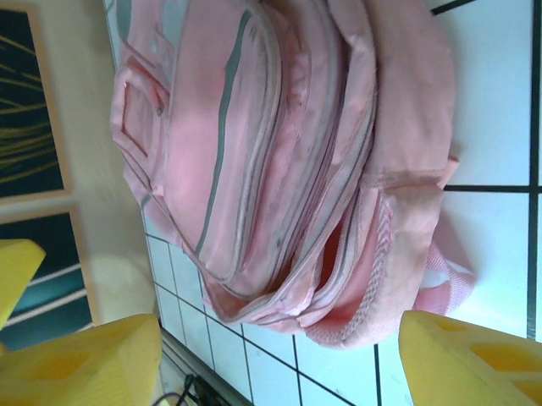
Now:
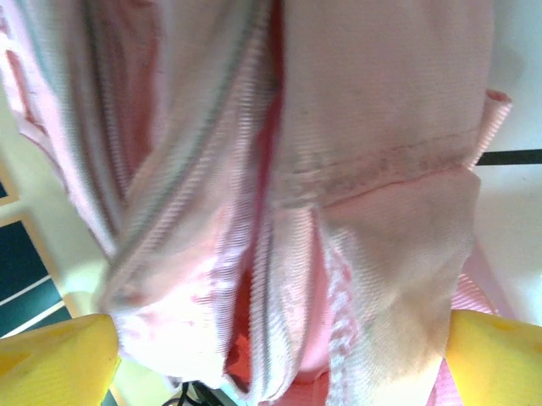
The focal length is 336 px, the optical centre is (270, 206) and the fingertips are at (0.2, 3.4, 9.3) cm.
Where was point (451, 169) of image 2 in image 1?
[432, 185]
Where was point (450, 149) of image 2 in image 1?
[432, 176]
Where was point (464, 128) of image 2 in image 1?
[437, 169]
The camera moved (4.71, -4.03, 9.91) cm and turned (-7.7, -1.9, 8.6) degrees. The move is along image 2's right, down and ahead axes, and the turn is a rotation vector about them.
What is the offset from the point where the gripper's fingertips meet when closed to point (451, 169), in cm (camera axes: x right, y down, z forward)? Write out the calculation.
Match in image 1: (432, 185)
Lens distortion: small
With the camera's turn undone = (432, 185) rotated by (7.7, 1.9, -8.6) degrees = (441, 112)
Disparity in y = 112 − 169 = -57 px
Pixels from centre = 112 − 206 = -94 px
Depth = (focal length × move down − pixels from centre × move ahead) ÷ disparity = (336 × (-4.03) − (-94) × 9.91) ÷ (-57) = (-1354.08 − (-931.54)) ÷ (-57) = -422.54 ÷ (-57) = 7.4 cm
Right of the camera = (x − centre x) × depth ÷ focal length = (451 − 270) × 7.4 ÷ 336 = 4.0 cm
Down from the camera = (y − centre y) × depth ÷ focal length = (169 − 206) × 7.4 ÷ 336 = -0.8 cm
From the fingertips = (right, down, depth) − fingertips = (4.0, -0.8, 7.4) − (0.2, 3.4, 9.3) = (3.8, -4.2, -1.9) cm
If I closed now, would that point be between the fingertips? no
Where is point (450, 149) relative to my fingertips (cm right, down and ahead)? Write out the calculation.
Match in image 1: (432, 176)
Lens distortion: small
With the camera's turn undone = (432, 176) rotated by (7.7, 1.9, -8.6) degrees = (440, 103)
Disparity in y = 103 − 149 = -46 px
Pixels from centre = 103 − 206 = -103 px
Depth = (focal length × move down − pixels from centre × move ahead) ÷ disparity = (336 × (-4.03) − (-103) × 9.91) ÷ (-46) = (-1354.08 − (-1020.73)) ÷ (-46) = -333.35 ÷ (-46) = 7.2 cm
Right of the camera = (x − centre x) × depth ÷ focal length = (450 − 270) × 7.2 ÷ 336 = 3.9 cm
Down from the camera = (y − centre y) × depth ÷ focal length = (149 − 206) × 7.2 ÷ 336 = -1.2 cm
From the fingertips = (right, down, depth) − fingertips = (3.9, -1.2, 7.2) − (0.2, 3.4, 9.3) = (3.7, -4.6, -2.1) cm
If I closed now, would that point be between the fingertips? no
